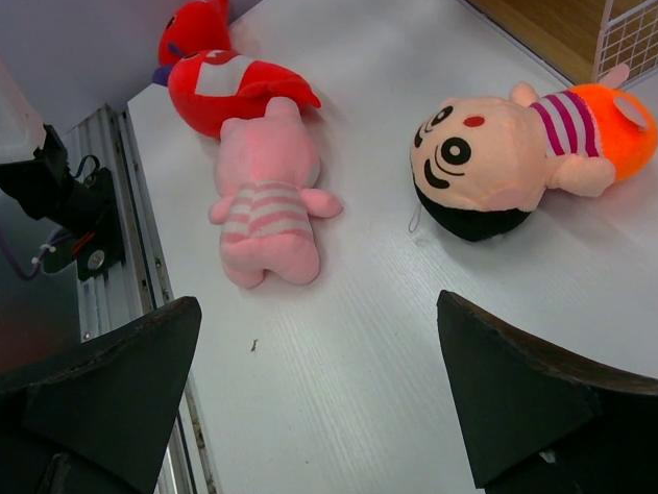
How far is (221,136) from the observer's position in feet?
1.48

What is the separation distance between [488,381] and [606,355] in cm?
23.1

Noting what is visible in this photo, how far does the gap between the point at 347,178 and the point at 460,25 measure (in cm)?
23.5

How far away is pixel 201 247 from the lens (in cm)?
48.0

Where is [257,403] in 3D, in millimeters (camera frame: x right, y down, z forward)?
(-63, 137, 359)

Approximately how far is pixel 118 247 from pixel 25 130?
16.4 centimetres

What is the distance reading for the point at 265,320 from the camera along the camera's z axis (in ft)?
1.30

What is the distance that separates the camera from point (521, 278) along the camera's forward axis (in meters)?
0.32

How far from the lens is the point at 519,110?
294 millimetres

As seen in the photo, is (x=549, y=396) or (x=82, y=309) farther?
(x=82, y=309)

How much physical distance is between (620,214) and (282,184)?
0.923 ft

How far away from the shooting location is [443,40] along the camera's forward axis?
1.574 ft

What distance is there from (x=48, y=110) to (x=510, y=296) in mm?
812

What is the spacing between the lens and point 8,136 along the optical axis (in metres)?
0.43

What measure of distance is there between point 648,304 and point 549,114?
14.9cm

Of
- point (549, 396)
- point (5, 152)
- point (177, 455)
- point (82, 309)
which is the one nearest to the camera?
point (549, 396)

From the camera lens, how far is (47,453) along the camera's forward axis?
0.230ft

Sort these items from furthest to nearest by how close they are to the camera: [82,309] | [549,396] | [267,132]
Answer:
[82,309] → [267,132] → [549,396]

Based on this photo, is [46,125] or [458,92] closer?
[458,92]

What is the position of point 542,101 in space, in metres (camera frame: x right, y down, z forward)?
(0.161, -0.110, 0.308)

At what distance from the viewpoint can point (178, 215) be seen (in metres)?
0.52

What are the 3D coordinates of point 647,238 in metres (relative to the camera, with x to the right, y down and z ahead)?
(0.232, -0.006, 0.296)

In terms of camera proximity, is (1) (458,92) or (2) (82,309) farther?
(2) (82,309)
